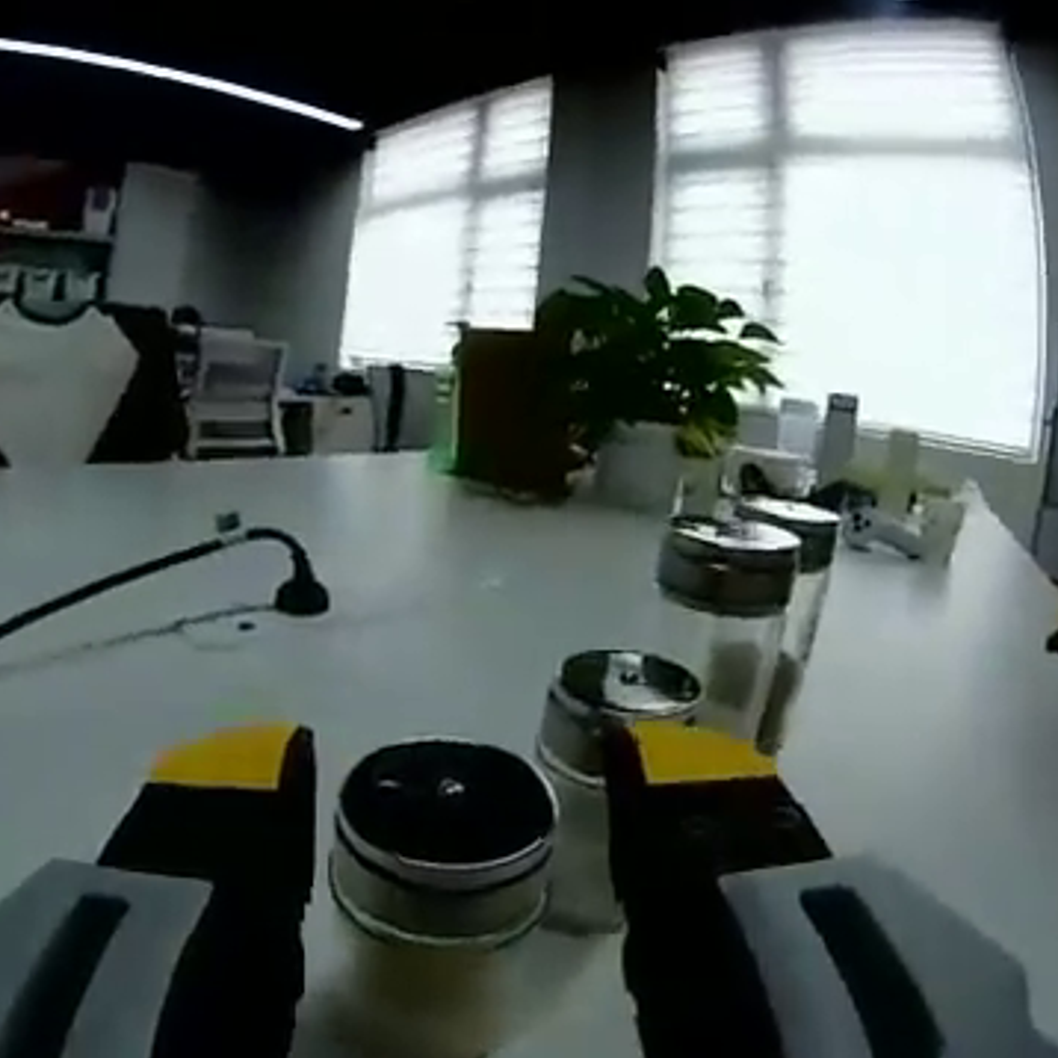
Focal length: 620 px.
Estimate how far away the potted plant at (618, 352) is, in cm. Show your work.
Actual size: about 34.9 cm
Endpoints: (558, 294), (721, 449)
Size in pixels = sqrt((721 - 558)^2 + (449 - 294)^2) = 225 px
Depth = focal length * actual size / size in pixels = 620 * 34.9 / 225 = 96.2 cm
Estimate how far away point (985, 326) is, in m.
1.669
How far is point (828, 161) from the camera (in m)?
2.056
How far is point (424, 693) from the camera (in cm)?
31.7
